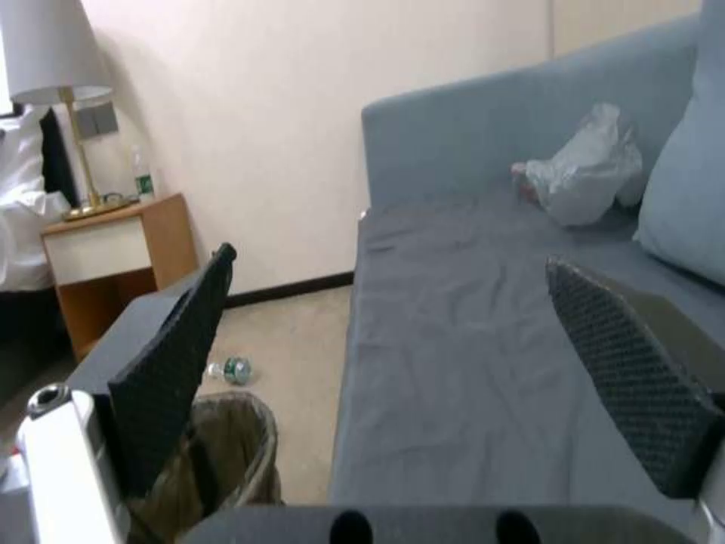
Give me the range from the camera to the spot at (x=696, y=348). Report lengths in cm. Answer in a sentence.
The distance from the camera to the spot at (x=696, y=348) is 7.9 cm.
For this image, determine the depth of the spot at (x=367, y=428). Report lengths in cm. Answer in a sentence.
Along the camera's viewing axis, the spot at (x=367, y=428) is 37.8 cm out.
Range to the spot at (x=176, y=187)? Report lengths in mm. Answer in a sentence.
In camera coordinates, the spot at (x=176, y=187) has a depth of 1521 mm.
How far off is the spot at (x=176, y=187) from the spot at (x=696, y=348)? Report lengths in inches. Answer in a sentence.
The straight-line distance between the spot at (x=696, y=348) and the spot at (x=176, y=187) is 67.0 in.
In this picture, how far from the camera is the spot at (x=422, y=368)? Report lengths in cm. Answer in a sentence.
The distance between the lens and the spot at (x=422, y=368) is 44.6 cm.
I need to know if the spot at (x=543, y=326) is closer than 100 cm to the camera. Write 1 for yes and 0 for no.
1
